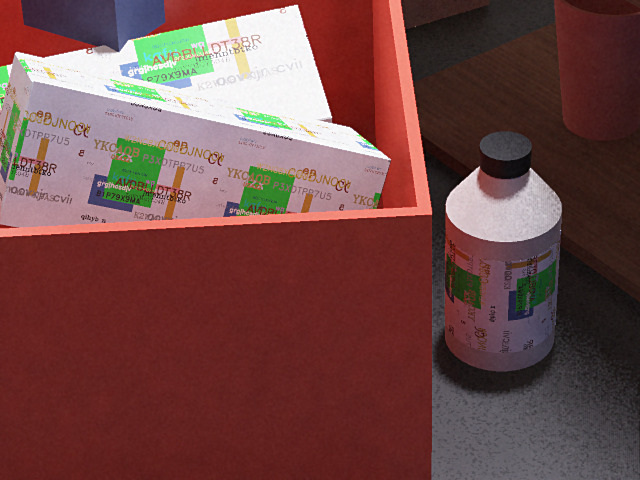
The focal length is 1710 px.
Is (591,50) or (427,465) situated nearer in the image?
(427,465)

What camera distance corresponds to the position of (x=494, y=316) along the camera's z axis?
1022mm

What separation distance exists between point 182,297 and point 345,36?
41.5 cm

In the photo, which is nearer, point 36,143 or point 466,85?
point 36,143

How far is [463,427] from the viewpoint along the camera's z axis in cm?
101.0

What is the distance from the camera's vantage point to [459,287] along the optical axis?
40.34 inches

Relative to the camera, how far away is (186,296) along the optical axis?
834 millimetres

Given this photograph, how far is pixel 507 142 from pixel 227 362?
0.768 ft

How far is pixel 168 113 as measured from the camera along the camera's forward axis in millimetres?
862

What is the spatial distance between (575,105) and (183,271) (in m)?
0.473

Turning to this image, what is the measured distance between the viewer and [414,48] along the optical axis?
135.5 cm

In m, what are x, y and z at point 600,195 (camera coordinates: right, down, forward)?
(0.192, -0.030, 1.170)

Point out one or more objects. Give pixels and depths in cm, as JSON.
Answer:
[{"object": "box", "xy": [165, 153], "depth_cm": 86.8}]

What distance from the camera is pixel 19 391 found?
2.847 ft

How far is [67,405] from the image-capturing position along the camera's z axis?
2.870 feet

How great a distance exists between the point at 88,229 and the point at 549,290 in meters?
0.330

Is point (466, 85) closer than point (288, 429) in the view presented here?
No

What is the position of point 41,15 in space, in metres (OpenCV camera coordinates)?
(-0.177, -0.143, 1.088)
